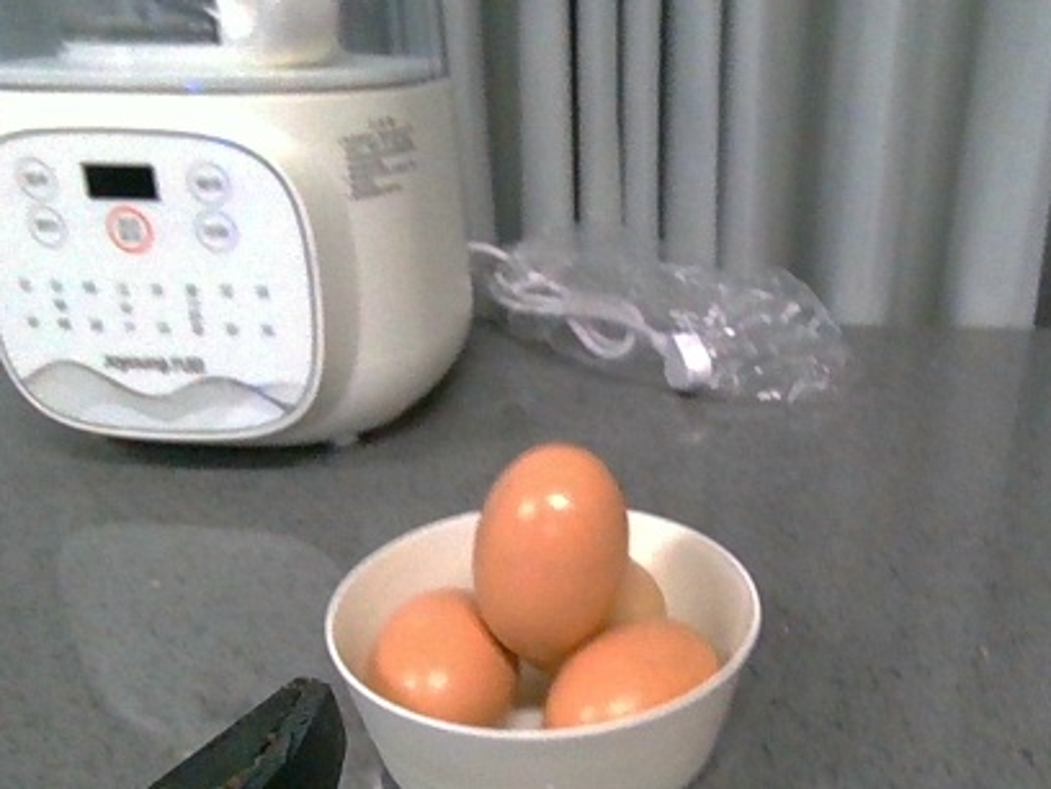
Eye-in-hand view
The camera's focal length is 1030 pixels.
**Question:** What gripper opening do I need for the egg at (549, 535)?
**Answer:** ~4.1 cm

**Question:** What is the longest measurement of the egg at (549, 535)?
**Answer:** ~6.2 cm

